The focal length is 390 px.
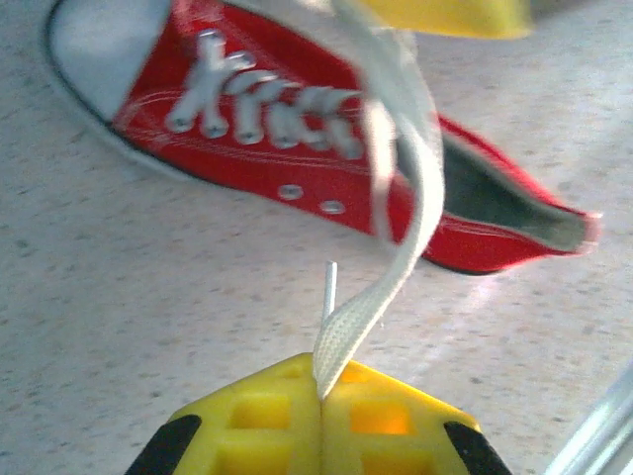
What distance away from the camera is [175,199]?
206mm

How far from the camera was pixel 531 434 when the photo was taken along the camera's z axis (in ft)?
0.719

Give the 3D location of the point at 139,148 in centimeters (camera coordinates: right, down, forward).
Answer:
(-7.9, -3.9, 17.2)

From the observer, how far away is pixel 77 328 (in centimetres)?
20.0

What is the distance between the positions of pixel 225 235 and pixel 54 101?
0.375 ft

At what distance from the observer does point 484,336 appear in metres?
0.218

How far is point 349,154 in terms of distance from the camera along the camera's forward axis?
0.500 ft

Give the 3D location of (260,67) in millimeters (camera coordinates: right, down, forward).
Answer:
(-25, -77, 174)

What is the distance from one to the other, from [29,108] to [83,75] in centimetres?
6.7

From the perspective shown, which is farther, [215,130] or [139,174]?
[139,174]

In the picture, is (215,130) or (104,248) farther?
(104,248)

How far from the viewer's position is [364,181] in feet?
0.519

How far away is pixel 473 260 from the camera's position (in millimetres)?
174

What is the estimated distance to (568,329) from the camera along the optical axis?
8.75 inches

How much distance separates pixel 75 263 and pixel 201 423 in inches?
6.96

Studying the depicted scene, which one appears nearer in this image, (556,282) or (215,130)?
(215,130)

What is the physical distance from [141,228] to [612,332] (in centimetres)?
27.5
